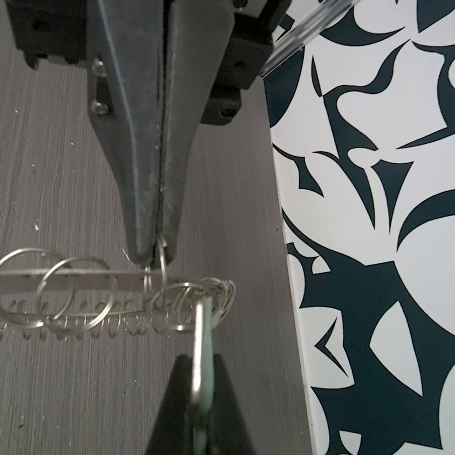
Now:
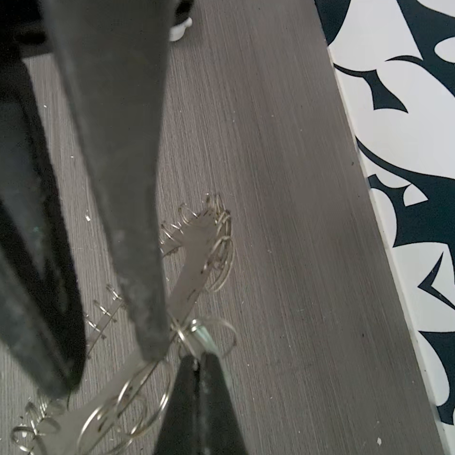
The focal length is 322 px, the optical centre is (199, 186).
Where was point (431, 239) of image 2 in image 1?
[329, 305]
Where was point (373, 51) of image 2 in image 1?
[304, 142]
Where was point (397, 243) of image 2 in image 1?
[303, 304]
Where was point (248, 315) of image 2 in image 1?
[171, 350]
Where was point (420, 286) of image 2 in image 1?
[316, 345]
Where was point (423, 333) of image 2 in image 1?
[313, 389]
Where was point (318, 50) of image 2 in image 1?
[262, 129]
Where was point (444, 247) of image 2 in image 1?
[338, 313]
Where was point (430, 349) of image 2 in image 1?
[318, 404]
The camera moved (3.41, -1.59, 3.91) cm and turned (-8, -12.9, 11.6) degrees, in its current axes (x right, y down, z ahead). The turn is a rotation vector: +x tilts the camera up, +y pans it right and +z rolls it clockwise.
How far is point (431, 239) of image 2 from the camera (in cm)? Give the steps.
Same point in image 1: (329, 305)
Lens distortion: small, but non-square pixels can throw off triangulation
Estimated depth ≈ 48.5 cm
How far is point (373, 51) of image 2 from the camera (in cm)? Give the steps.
Same point in image 1: (304, 142)
Lens distortion: small, but non-square pixels can throw off triangulation
Estimated depth ≈ 56.4 cm
